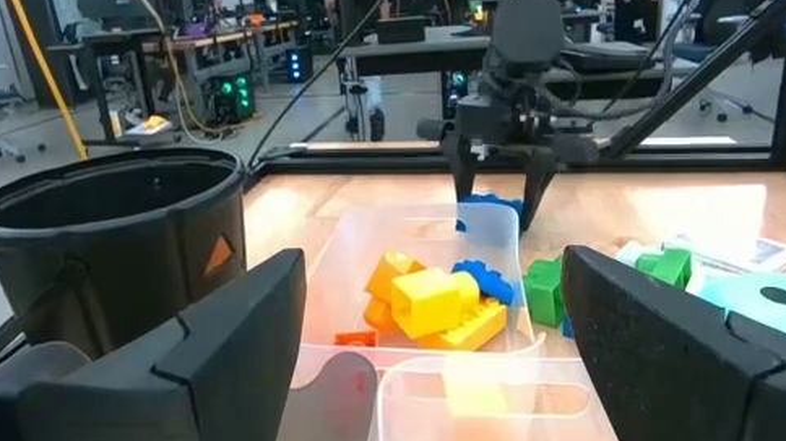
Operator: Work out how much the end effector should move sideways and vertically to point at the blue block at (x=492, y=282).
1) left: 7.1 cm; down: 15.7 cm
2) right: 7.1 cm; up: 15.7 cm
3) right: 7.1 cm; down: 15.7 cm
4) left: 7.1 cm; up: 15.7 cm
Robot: 3) right: 7.1 cm; down: 15.7 cm
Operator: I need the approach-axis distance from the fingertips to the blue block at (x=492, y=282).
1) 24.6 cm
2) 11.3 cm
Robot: 1) 24.6 cm
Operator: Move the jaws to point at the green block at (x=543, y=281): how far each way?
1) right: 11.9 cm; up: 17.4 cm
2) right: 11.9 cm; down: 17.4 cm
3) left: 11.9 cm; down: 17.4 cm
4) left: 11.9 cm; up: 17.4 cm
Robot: 2) right: 11.9 cm; down: 17.4 cm
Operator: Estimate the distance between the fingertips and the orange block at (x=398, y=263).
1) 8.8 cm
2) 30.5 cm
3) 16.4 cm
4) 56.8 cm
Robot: 2) 30.5 cm
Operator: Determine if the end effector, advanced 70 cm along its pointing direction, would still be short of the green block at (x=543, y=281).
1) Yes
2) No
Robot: 2) No
